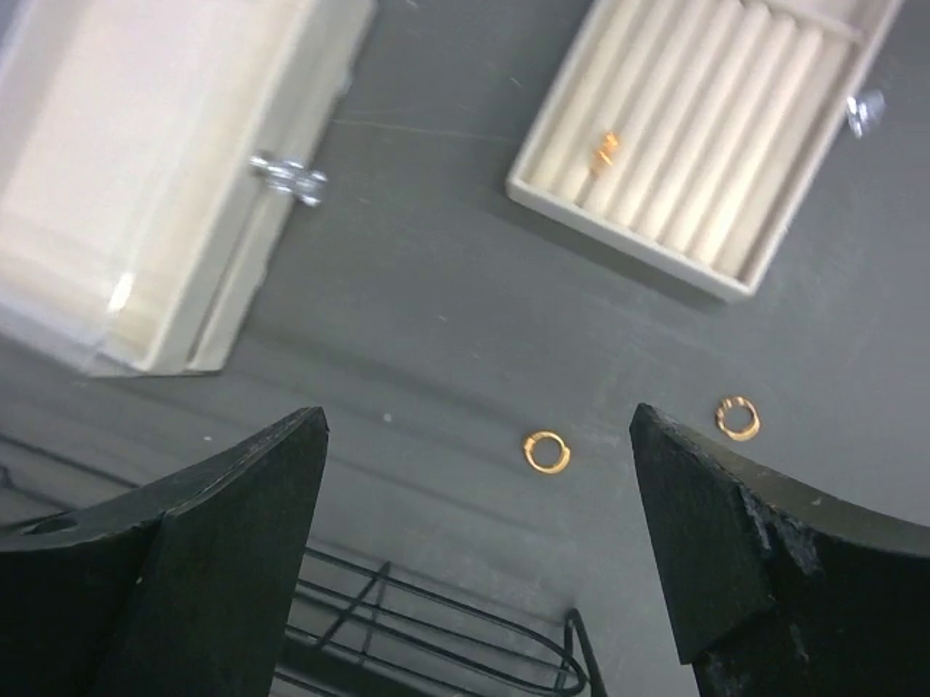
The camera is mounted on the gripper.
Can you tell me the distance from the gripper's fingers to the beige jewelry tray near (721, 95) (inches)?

9.7 inches

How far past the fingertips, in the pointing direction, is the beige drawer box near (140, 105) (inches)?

7.9 inches

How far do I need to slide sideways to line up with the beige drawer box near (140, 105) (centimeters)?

17.5 centimeters left

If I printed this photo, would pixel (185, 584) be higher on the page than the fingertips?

no

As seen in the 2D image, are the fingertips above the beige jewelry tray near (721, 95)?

no

